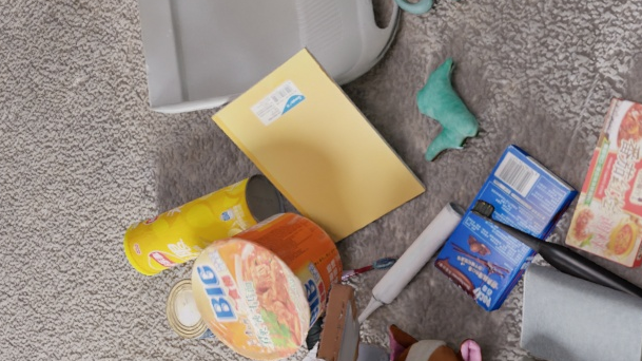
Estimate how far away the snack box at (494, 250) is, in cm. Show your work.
Opposite edges: (544, 166), (461, 289)
True size parallel to the image plane ≈ 15.6 cm
Apparent size = √((544 - 461)² + (289 - 166)²) = 148 px
Focal length ≈ 970 px
Distance = focal length × true size / apparent size = 970 × 15.6 / 148 = 102.2 cm
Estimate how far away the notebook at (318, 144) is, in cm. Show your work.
Opposite edges: (258, 81), (377, 219)
True size parallel to the image plane ≈ 20.1 cm
Apparent size = √((377 - 258)² + (219 - 81)²) = 182 px
Distance = focal length × true size / apparent size = 970 × 20.1 / 182 = 107.1 cm
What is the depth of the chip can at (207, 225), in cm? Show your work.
Opposite edges: (126, 256), (281, 194)
True size parallel to the image plane ≈ 20.9 cm
Apparent size = √((281 - 126)² + (256 - 194)²) = 167 px
Distance = focal length × true size / apparent size = 970 × 20.9 / 167 = 121.4 cm
